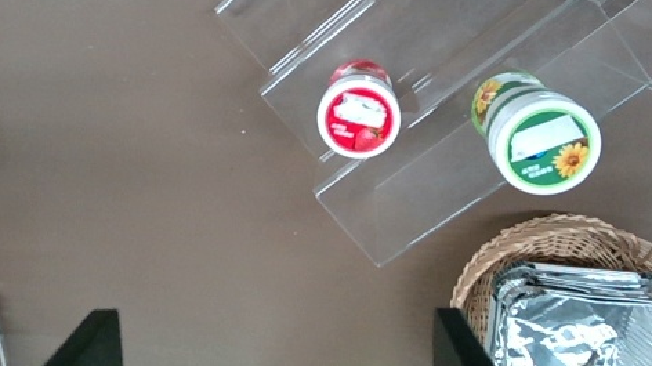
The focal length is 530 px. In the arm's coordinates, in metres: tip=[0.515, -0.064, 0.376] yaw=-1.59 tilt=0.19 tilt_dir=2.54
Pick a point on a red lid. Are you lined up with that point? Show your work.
Red lid: at (357, 109)
Spot straight below the gripper: (332, 120)
Offset right in the image ≈ 0.016 m
Offset up in the image ≈ 0.007 m
Image right, in the arm's axes = (cos(yaw), sin(yaw)) = (cos(-1.59), sin(-1.59)) = (-0.019, -1.000)
Image up, in the arm's axes = (-sin(yaw), cos(yaw)) = (1.000, -0.019)
Move = offset right × image right + offset up × image up = 0.016 × (-0.019, -1.000) + 0.007 × (1.000, -0.019) = (0.007, -0.016) m
Goal = tip + move = (0.515, -0.064) + (0.007, -0.016) = (0.522, -0.080) m
Length of the move = √(0.007² + (-0.016)²) = 0.017 m
Lined up (within 0.02 m)? 0.017 < 0.02, so yes
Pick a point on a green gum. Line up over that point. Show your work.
Green gum: at (542, 134)
Spot straight below the gripper: (332, 120)
Offset right in the image ≈ 0.115 m
Offset up in the image ≈ 0.010 m (as if seen from straight overhead; perspective puts the point's pixel below the landing spot)
Image right, in the arm's axes = (cos(yaw), sin(yaw)) = (cos(-1.59), sin(-1.59)) = (-0.019, -1.000)
Image up, in the arm's axes = (-sin(yaw), cos(yaw)) = (1.000, -0.019)
Move = offset right × image right + offset up × image up = 0.115 × (-0.019, -1.000) + 0.010 × (1.000, -0.019) = (0.008, -0.115) m
Goal = tip + move = (0.515, -0.064) + (0.008, -0.115) = (0.523, -0.179) m
Length of the move = √(0.008² + (-0.115)²) = 0.115 m
Lined up already (within 0.02 m)? 0.115 ≥ 0.02, so no
